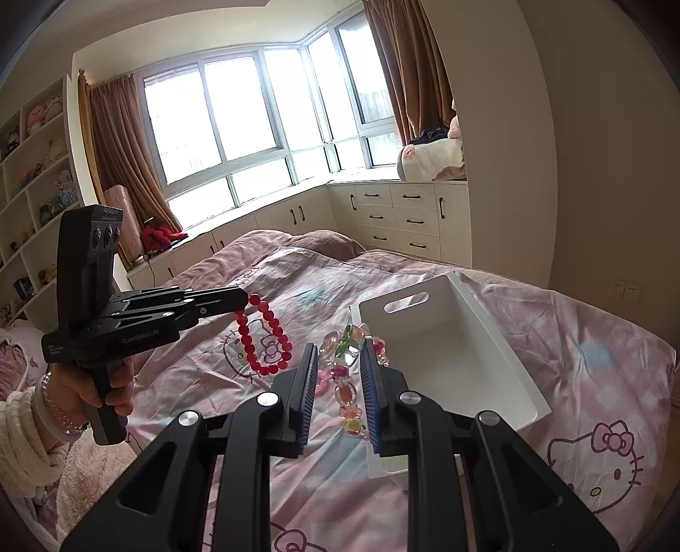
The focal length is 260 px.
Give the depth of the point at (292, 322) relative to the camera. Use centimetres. About 57.0 centimetres.
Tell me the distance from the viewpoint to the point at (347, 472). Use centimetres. 26.8 centimetres or so.
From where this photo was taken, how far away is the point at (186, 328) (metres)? 0.158 metres or so.
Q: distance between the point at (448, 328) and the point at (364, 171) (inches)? I get 83.7 inches.
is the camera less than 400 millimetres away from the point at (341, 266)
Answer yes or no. no
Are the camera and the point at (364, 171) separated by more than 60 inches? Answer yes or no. yes
